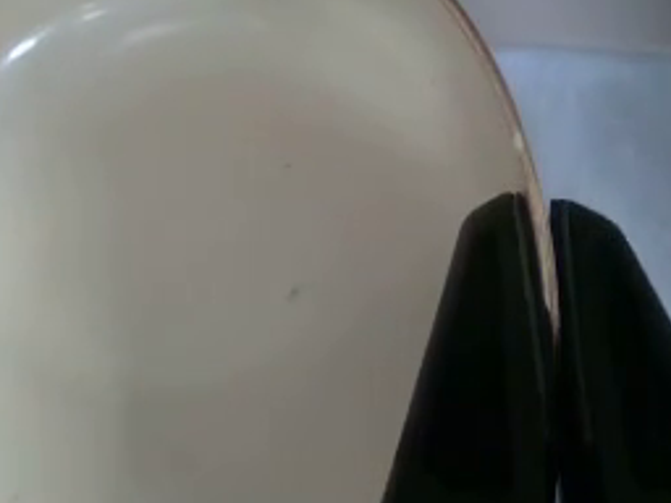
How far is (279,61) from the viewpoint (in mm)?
165

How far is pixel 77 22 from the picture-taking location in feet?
0.576

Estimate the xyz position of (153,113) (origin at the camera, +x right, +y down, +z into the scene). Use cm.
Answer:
(-3.4, -2.7, 17.4)

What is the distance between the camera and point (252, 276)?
168mm

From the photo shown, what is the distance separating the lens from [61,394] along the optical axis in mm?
176

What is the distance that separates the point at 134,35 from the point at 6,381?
71 millimetres

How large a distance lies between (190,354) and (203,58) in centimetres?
5.7

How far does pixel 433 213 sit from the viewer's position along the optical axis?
153 mm

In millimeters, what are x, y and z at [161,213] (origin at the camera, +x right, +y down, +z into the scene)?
(-33, -7, 174)

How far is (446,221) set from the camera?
15.1cm

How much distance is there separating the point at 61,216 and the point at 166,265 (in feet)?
0.078

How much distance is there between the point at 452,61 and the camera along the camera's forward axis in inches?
5.69

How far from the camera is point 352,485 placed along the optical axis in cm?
15.5

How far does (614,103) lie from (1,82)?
61.6cm

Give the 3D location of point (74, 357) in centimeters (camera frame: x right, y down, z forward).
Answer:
(-4.9, 2.1, 17.6)

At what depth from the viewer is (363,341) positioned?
0.158m

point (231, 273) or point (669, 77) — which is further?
point (669, 77)

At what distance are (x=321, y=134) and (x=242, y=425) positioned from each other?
0.057 metres

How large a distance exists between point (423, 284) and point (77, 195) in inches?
2.85

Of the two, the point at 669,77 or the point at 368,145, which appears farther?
the point at 669,77

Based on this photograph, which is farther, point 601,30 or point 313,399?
point 601,30
